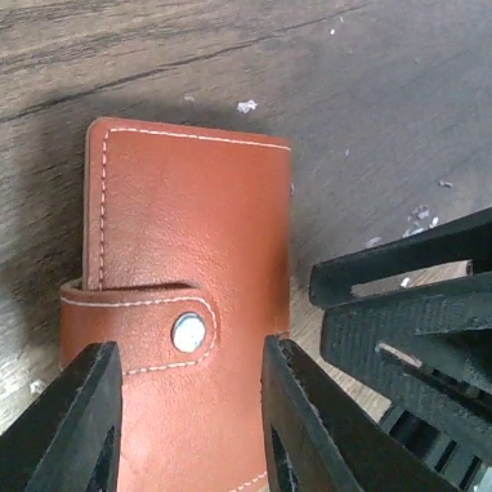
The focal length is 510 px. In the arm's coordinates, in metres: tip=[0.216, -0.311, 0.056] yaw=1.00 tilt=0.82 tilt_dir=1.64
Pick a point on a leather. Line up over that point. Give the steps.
Leather: pixel (188, 215)
Where the gripper would land: (121, 343)
Error right in the picture ≈ 0.021 m
Error up in the picture ≈ 0.028 m
Picture right, in the arm's axes = (cos(yaw), sin(yaw)) = (cos(1.00), sin(1.00)) = (0.540, 0.841)
Picture up, in the arm's axes = (-sin(yaw), cos(yaw)) = (-0.841, 0.540)
Move = error right * picture right + error up * picture up = 0.021 * (0.540, 0.841) + 0.028 * (-0.841, 0.540) = (-0.012, 0.033) m
Target = tip + move = (0.216, -0.311) + (-0.012, 0.033) = (0.204, -0.278) m
Length of the move = sqrt((-0.012)^2 + 0.033^2) = 0.035 m
Lined up already (within 0.02 m)? 0.035 >= 0.02, so no
